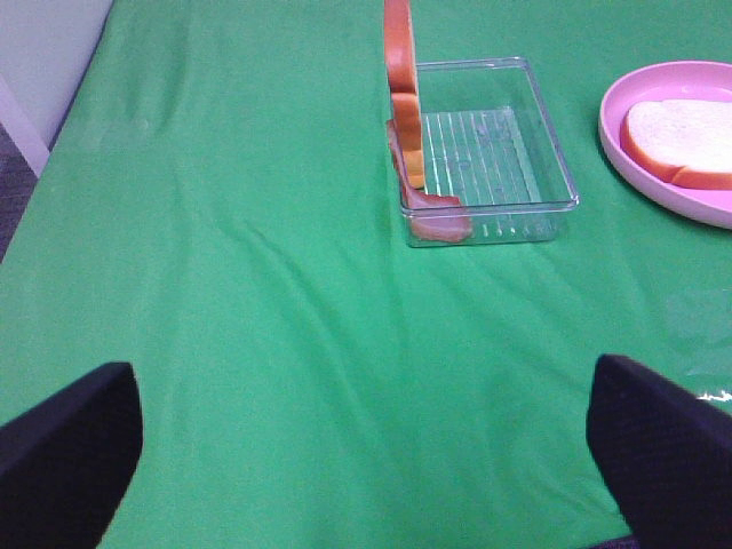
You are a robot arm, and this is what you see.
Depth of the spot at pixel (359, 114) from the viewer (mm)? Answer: 566mm
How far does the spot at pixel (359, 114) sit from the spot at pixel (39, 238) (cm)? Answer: 30.8cm
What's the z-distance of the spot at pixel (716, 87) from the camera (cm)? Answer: 54.8cm
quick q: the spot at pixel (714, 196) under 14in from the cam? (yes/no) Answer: no
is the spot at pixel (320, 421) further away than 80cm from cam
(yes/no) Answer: no
